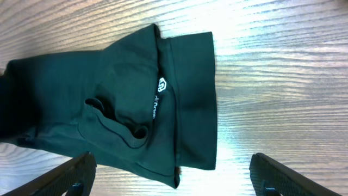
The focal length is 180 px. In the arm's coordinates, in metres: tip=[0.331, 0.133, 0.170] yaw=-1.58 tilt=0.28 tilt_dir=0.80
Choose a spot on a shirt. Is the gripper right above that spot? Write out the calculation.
Shirt: pixel (125, 103)
Where the gripper would land: (196, 94)
Error right in the image ≈ -0.091 m
Error up in the image ≈ -0.009 m
Image right, in the arm's axes = (cos(yaw), sin(yaw)) = (cos(-1.58), sin(-1.58)) = (-0.009, -1.000)
Image up, in the arm's axes = (-sin(yaw), cos(yaw)) = (1.000, -0.009)
Move = error right * image right + error up * image up = -0.091 * (-0.009, -1.000) + (-0.009) * (1.000, -0.009) = (-0.008, 0.091) m
Goal = tip + move = (0.331, 0.133) + (-0.008, 0.091) = (0.323, 0.224) m
Length of the move = sqrt((-0.008)^2 + 0.091^2) = 0.091 m
Lined up (within 0.02 m)? 0.091 >= 0.02, so no
